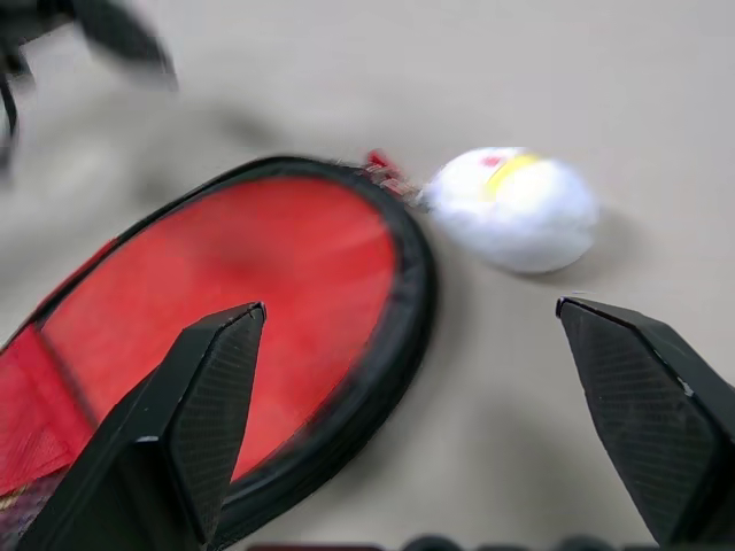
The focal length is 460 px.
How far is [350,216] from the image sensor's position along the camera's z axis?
208 millimetres

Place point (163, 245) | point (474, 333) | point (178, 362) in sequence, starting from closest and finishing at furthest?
point (178, 362)
point (474, 333)
point (163, 245)

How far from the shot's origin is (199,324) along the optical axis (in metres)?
0.084

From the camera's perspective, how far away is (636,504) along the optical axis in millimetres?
75

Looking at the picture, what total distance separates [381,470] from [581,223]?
0.368 ft

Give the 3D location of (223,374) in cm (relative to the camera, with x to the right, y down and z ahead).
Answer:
(-2.4, 1.7, 7.7)

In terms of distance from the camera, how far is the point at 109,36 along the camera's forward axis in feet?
0.633

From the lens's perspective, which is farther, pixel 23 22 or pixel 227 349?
pixel 23 22

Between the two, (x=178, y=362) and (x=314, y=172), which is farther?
(x=314, y=172)

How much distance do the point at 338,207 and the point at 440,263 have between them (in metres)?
0.054

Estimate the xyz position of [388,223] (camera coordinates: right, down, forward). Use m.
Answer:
(0.012, -0.023, 0.201)

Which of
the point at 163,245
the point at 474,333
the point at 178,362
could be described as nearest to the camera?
the point at 178,362

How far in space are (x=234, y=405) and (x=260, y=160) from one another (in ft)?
0.641

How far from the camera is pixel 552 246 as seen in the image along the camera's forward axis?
0.537 feet

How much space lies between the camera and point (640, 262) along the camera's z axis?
17.8 centimetres

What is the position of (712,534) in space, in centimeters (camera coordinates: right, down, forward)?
(4.7, 3.5, 6.1)

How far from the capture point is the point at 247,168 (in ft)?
0.828

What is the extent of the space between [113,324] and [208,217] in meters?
0.071

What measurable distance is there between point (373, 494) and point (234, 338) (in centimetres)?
9.7

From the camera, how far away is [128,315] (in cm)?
22.1

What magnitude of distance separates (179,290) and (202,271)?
1.4 cm

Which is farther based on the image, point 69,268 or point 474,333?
point 69,268

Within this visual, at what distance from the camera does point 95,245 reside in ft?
0.922
